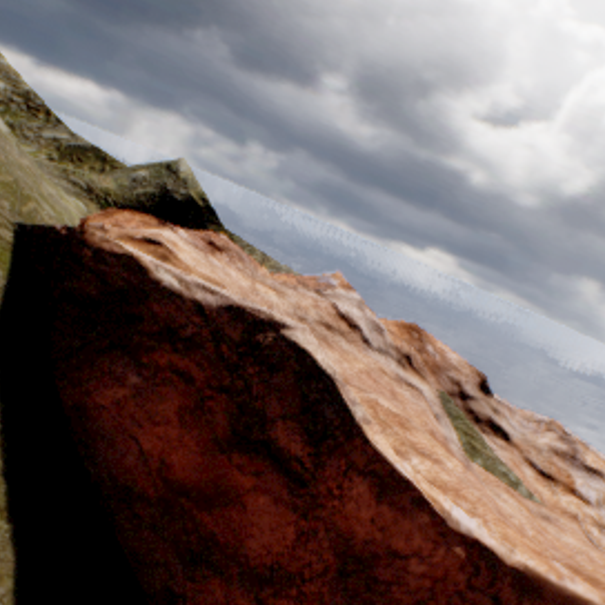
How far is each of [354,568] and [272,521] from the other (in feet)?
8.20

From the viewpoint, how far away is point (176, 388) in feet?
65.3

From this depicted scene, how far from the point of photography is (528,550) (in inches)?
784

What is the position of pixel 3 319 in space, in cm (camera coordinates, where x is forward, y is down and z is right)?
(2016, 56, -863)

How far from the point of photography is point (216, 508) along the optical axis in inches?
749

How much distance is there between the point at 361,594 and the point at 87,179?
29.8m

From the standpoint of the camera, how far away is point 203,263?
2605 centimetres

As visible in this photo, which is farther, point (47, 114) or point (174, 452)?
point (47, 114)

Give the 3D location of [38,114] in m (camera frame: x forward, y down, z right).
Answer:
(51.27, -12.76, -18.53)

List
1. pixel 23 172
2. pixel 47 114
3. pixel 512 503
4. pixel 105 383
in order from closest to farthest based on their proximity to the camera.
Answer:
pixel 105 383 < pixel 23 172 < pixel 512 503 < pixel 47 114

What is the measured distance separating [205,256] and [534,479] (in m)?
19.8

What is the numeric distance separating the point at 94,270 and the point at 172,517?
7.71m

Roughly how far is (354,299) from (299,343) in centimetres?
1288

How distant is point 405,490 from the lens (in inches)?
713

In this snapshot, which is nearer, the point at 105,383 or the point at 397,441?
the point at 105,383

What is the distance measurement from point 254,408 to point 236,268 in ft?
33.1

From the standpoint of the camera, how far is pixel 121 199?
1628 inches

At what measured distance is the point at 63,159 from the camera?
47217 mm

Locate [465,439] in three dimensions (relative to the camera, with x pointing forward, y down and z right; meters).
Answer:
(33.28, 6.57, 7.62)

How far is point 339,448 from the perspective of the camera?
61.7 ft

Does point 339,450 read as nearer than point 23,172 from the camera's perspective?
Yes

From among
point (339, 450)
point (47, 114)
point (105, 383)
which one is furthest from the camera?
point (47, 114)

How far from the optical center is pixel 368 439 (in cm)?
1901
